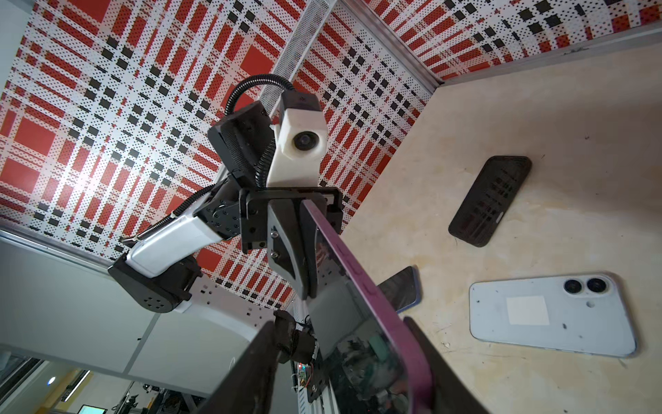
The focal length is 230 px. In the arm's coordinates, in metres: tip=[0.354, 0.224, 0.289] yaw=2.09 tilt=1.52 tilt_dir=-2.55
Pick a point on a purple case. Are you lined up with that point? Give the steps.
Purple case: pixel (381, 301)
Going straight down, the gripper lands at: (343, 339)
Error right in the picture ≈ 0.026 m
Error up in the picture ≈ 0.000 m
Picture right, in the arm's axes = (cos(yaw), sin(yaw)) = (cos(2.09), sin(2.09)) = (-0.496, 0.868)
Picture up, in the arm's axes = (-sin(yaw), cos(yaw)) = (-0.868, -0.496)
Move = error right × picture right + error up × picture up = 0.026 × (-0.496, 0.868) + 0.000 × (-0.868, -0.496) = (-0.013, 0.023) m
Target = tip + move = (0.354, 0.224) + (-0.013, 0.023) = (0.341, 0.247) m
Length of the move = √((-0.013)² + 0.023²) = 0.026 m
Lined up (within 0.02 m)? 0.026 ≥ 0.02, so no
